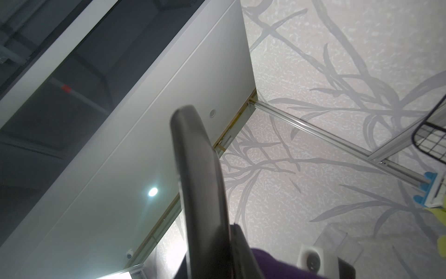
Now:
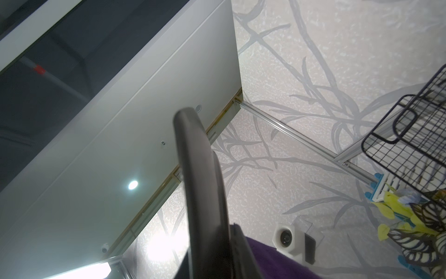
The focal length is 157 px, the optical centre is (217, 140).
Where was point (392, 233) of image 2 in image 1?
out of view
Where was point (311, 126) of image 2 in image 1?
[337, 122]
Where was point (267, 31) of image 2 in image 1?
[280, 22]
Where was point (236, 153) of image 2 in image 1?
[253, 156]
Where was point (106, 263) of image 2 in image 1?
[127, 272]
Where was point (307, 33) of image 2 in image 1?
[329, 16]
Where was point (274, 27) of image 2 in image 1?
[289, 15]
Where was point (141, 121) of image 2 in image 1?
[157, 130]
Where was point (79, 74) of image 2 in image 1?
[101, 89]
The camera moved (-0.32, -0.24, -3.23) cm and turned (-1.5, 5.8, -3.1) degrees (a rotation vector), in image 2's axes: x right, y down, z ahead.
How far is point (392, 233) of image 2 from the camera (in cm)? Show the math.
Match in image 1: out of view, so can't triangulate
Depth ≈ 34.6 cm
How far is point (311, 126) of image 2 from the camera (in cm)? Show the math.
Match in image 1: (337, 122)
Lens distortion: small
Without the rotation = (337, 122) rotated by (1.5, -5.8, 3.1) degrees = (315, 125)
Disparity in x = 315 - 311 = 4 px, too small to triangulate
Depth ≈ 69.1 cm
